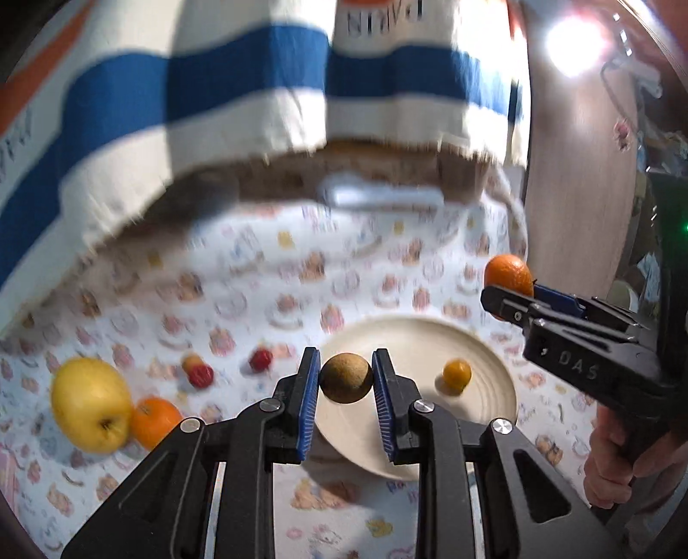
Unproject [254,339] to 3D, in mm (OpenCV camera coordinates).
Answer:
(-99, 59, 281)

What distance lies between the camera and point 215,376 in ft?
0.791

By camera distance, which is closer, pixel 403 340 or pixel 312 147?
pixel 312 147

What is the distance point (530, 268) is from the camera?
37.3 cm

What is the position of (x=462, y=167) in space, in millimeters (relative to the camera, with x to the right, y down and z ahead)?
(174, -173, 327)

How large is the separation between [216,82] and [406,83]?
17.6 cm

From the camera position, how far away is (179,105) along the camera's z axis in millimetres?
136

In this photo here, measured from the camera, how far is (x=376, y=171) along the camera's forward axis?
38.2 centimetres

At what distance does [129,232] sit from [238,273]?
12.8 cm

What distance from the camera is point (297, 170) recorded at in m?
0.338

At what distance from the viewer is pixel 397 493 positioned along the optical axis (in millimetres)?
146

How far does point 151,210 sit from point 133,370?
180mm

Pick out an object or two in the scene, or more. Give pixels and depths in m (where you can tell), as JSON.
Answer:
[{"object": "mandarin", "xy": [155, 422], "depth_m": 0.146}, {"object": "yellow apple", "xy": [91, 409]}, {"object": "small round brown fruit", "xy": [345, 377], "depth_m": 0.105}, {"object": "cream plate", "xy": [490, 370], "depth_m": 0.233}, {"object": "striped towel", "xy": [215, 99], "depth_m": 0.146}, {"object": "bear-print cloth", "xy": [275, 301], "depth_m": 0.280}]

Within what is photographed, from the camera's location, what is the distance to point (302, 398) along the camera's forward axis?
0.080 meters

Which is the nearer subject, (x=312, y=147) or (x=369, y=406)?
(x=312, y=147)

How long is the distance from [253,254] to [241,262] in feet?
0.044

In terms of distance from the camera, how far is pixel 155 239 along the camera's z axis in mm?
200

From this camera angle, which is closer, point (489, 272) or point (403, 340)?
point (489, 272)
